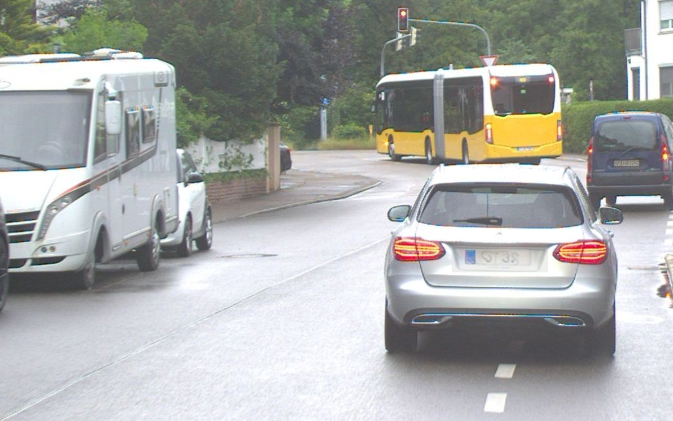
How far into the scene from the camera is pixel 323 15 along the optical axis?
2260 inches

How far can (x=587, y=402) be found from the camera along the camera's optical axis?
1415 cm

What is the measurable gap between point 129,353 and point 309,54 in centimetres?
4048

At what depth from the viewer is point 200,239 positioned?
31.1 metres

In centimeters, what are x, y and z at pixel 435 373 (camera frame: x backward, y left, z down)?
(-1587, -70, 115)

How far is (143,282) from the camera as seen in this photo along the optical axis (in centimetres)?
2510

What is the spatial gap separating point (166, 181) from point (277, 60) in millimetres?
26138

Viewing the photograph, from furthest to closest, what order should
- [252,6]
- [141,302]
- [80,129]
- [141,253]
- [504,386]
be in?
[252,6], [80,129], [141,253], [141,302], [504,386]

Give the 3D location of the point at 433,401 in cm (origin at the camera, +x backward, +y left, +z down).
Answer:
(-1418, -62, 120)

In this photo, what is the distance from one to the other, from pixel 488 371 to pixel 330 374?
1.17 meters

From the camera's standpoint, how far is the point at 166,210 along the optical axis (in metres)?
27.5

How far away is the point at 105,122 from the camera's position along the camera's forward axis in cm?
2614

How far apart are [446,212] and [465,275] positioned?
47 centimetres

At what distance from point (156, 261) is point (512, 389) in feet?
49.7

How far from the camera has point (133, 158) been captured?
2549cm

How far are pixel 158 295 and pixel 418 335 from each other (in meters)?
6.91

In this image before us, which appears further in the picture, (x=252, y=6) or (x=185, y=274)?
(x=252, y=6)

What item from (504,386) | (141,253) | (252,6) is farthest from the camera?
(252,6)

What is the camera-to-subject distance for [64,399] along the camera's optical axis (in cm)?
1412

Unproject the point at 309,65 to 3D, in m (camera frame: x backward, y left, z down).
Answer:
(-57.17, 0.69, -3.68)

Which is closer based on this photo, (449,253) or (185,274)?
(449,253)

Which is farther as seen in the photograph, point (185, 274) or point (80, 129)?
point (80, 129)

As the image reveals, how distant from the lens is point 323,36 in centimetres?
5704
